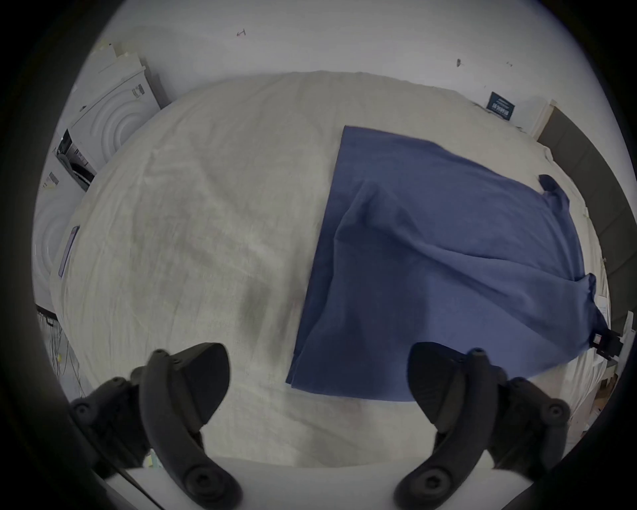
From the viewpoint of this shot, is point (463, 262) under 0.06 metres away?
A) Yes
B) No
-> B
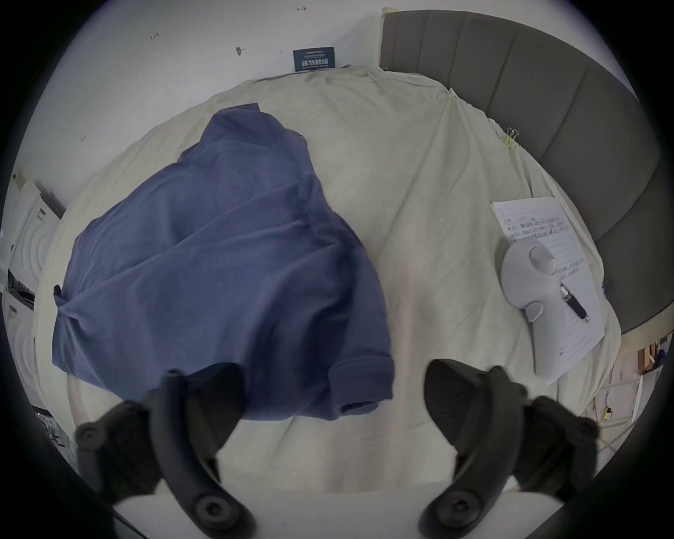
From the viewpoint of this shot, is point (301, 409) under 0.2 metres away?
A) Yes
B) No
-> A
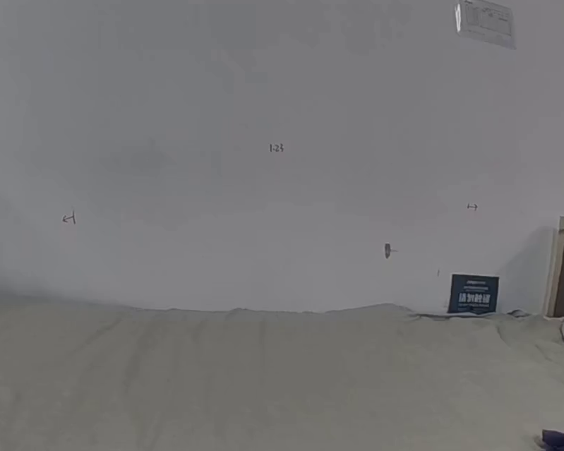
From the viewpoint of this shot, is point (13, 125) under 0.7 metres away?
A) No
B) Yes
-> A
